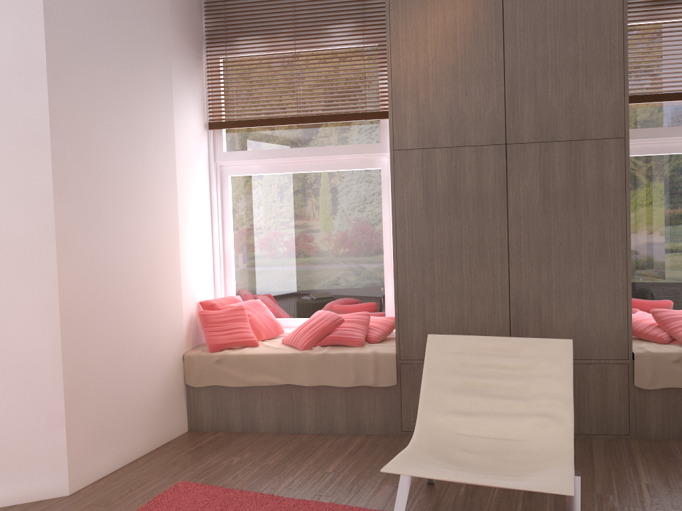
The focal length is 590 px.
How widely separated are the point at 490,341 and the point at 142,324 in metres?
2.04

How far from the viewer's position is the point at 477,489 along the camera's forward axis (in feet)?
9.63

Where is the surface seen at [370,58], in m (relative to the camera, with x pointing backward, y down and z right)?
(-4.25, -1.41, 0.21)

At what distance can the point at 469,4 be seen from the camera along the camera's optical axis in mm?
3570

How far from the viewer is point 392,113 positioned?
371 cm

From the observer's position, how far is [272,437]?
3785 mm

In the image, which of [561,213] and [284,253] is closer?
[561,213]

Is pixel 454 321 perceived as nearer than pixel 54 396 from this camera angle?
No

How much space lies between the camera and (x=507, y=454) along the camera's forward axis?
258 cm

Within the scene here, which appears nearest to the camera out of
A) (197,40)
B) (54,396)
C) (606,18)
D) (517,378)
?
(517,378)

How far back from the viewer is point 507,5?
354cm

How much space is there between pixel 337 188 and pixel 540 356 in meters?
2.17

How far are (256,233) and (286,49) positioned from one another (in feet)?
4.55

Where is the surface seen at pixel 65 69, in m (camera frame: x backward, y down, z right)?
(-3.05, -0.96, -1.42)

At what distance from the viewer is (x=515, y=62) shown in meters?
3.54

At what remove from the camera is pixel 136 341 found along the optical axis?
3.51 m

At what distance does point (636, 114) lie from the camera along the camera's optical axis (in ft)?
13.4

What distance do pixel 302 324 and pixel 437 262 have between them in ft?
3.52

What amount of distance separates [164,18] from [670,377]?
382 centimetres

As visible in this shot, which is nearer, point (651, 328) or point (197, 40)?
point (651, 328)

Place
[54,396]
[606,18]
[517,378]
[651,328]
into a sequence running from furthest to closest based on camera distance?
[651,328] > [606,18] > [54,396] > [517,378]

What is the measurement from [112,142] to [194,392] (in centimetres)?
169

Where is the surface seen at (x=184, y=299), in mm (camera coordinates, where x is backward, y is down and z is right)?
(-3966, 297, -1049)
